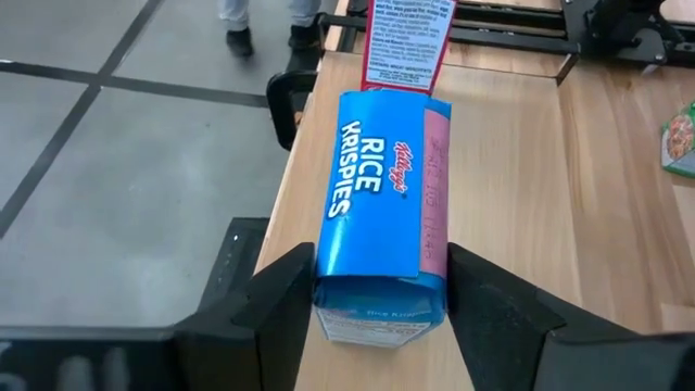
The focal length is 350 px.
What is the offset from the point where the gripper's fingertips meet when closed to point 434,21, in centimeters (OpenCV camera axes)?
(3.0, -10.3, 5.6)

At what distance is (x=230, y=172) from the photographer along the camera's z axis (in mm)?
1433

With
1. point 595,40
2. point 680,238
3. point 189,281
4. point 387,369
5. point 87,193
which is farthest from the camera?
point 87,193

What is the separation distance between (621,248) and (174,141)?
1576 mm

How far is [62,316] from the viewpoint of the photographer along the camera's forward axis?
3.884 feet

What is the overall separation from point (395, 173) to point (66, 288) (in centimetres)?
154.8

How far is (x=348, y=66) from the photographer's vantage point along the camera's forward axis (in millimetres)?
297

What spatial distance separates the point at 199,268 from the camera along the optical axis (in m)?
1.252

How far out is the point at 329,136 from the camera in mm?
263

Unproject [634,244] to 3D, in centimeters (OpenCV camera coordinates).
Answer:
(30.8, 5.0, 37.6)

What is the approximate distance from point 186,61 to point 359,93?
1.927 m

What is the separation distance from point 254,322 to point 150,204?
1522 millimetres

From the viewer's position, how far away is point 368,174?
99mm

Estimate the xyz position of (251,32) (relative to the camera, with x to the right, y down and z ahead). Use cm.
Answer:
(-51.6, -87.1, 183.1)

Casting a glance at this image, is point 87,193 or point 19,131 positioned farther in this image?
point 19,131

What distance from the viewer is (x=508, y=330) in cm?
6.8

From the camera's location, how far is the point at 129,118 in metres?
1.572

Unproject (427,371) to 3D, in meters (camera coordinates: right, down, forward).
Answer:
(0.042, 0.095, 0.191)

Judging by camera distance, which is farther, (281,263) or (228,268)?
(228,268)

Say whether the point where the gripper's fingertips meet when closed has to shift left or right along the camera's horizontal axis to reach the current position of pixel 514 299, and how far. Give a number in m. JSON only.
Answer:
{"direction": "right", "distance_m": 0.022}

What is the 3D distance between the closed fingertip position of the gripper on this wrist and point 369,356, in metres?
0.109

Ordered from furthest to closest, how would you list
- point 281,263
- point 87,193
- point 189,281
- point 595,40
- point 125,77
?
point 125,77, point 87,193, point 189,281, point 595,40, point 281,263

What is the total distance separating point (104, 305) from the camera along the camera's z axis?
1.198 meters

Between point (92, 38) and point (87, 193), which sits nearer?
point (87, 193)

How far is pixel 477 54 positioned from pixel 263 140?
1.136 meters

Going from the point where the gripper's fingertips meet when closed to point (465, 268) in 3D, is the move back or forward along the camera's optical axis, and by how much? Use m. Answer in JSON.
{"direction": "back", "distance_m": 0.022}

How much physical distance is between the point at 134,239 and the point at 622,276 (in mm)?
1447
